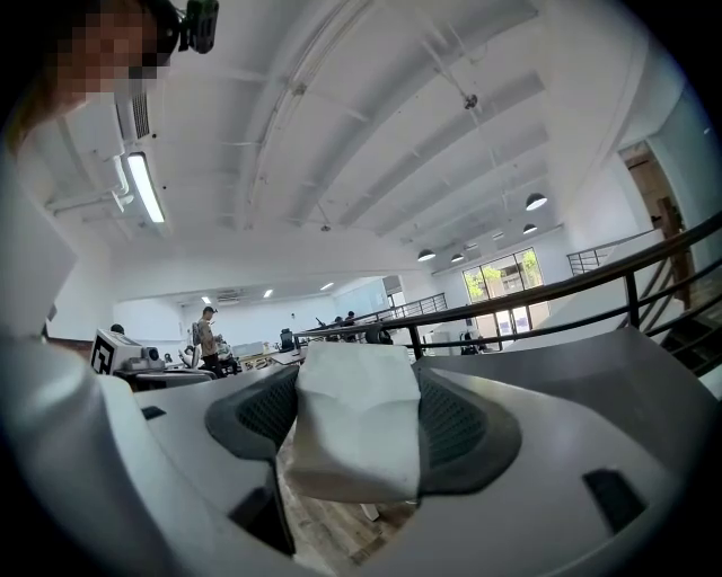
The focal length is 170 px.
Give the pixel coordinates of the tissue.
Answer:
(354, 434)

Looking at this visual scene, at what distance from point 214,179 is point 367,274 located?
456.8cm

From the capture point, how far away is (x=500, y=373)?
1.943 ft

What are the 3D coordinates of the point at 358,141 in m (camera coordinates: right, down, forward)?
(-0.047, -2.337, 2.228)

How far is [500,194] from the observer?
4.015 m

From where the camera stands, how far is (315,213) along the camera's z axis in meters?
4.150

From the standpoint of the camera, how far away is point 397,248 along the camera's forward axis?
6.410 meters

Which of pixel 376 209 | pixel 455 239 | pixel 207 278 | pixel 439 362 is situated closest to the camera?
pixel 439 362

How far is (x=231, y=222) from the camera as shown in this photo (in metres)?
3.206

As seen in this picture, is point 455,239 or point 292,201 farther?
point 455,239

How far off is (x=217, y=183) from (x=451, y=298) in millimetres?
8468

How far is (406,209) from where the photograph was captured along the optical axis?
16.213 feet

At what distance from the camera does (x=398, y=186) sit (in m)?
3.765

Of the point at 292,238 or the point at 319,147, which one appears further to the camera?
the point at 292,238

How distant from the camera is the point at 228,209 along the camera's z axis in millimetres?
2806

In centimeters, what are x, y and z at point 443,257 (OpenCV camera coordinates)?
(363.2, -136.6, 703.8)

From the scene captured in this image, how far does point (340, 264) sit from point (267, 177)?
2.877 m

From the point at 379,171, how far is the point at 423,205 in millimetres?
1976
